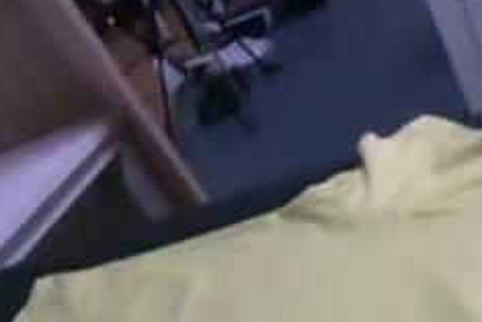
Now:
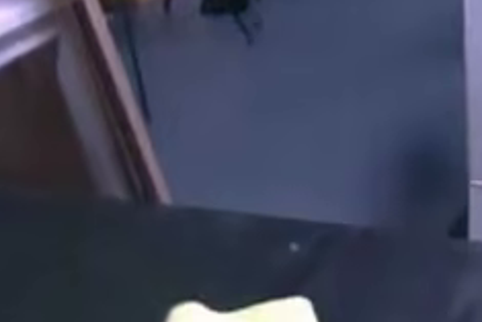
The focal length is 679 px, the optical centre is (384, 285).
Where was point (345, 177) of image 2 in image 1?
hidden
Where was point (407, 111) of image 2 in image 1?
hidden
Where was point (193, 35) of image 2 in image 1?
[202, 145]
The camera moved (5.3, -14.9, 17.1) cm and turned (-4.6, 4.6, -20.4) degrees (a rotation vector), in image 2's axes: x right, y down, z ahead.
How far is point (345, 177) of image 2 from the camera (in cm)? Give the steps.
Same point in image 1: hidden, so can't triangulate
Estimated depth ≈ 210.3 cm
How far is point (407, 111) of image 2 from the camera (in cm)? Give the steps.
Same point in image 1: hidden, so can't triangulate
Estimated depth ≈ 241.1 cm
